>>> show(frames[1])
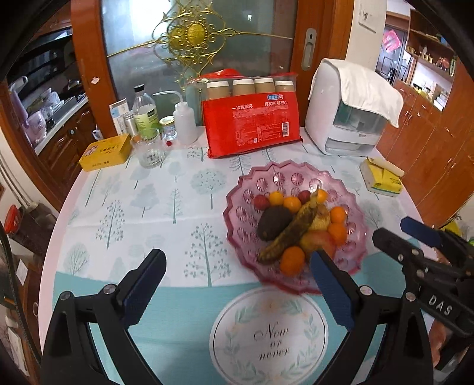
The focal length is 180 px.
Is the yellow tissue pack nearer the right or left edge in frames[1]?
right
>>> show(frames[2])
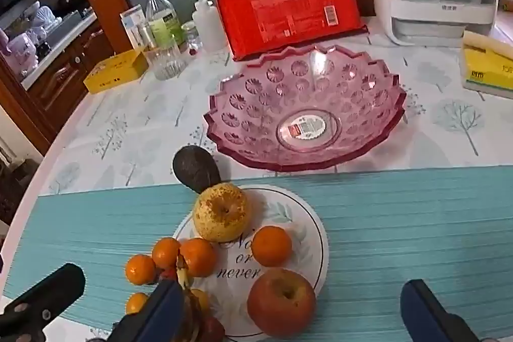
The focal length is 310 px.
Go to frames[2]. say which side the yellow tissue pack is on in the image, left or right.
left
